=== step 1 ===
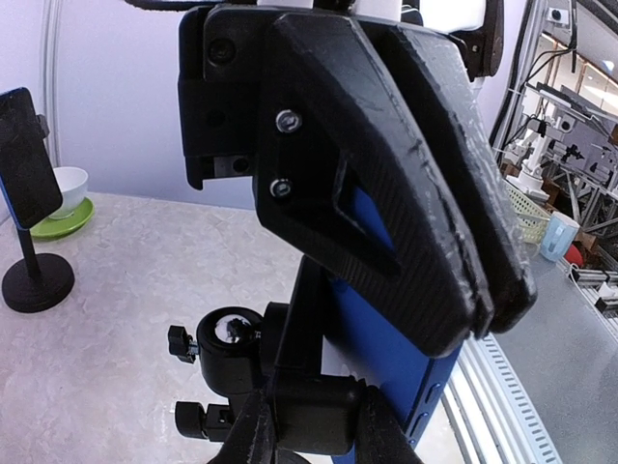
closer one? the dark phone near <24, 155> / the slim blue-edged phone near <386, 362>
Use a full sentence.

In the comparison between the dark phone near <24, 155> and the slim blue-edged phone near <386, 362>, the closer to the camera is the slim blue-edged phone.

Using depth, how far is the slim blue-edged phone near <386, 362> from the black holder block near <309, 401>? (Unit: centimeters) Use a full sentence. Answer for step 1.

The distance of the slim blue-edged phone near <386, 362> from the black holder block near <309, 401> is about 2.2 centimeters.

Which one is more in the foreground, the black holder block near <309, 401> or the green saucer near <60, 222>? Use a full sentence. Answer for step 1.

The black holder block near <309, 401> and the green saucer near <60, 222> differ in depth, and the closer of them is the black holder block.

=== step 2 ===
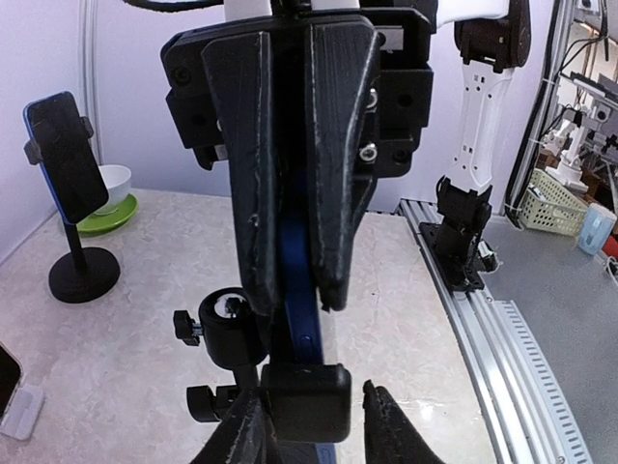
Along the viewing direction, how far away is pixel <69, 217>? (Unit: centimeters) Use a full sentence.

From the viewpoint of this photo, pixel <69, 217> is 31.2 centimeters away.

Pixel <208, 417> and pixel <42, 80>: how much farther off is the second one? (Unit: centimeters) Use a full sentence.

Behind pixel <208, 417>, at a greater camera distance, sits pixel <42, 80>, by 29.4 centimeters.

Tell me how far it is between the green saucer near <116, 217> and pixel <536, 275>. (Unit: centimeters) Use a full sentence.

Measured point to point, the green saucer near <116, 217> and pixel <536, 275> are 79.0 centimeters apart.

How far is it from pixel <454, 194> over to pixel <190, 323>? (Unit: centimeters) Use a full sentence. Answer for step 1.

The segment joining pixel <454, 194> and pixel <190, 323> has a length of 38.4 centimeters.

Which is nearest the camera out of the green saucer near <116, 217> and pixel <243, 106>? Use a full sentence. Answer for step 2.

For the green saucer near <116, 217> versus pixel <243, 106>, closer to the camera is pixel <243, 106>.

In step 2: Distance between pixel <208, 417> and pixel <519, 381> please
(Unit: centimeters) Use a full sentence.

A string stretched from pixel <208, 417> to pixel <519, 381> would measure 37.8 centimeters.

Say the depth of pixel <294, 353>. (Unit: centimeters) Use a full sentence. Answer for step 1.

Pixel <294, 353> lies at roughly 9.0 centimeters from the camera.

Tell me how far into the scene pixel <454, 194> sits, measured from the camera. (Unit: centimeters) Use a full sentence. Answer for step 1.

Pixel <454, 194> appears at a camera distance of 6.0 centimeters.

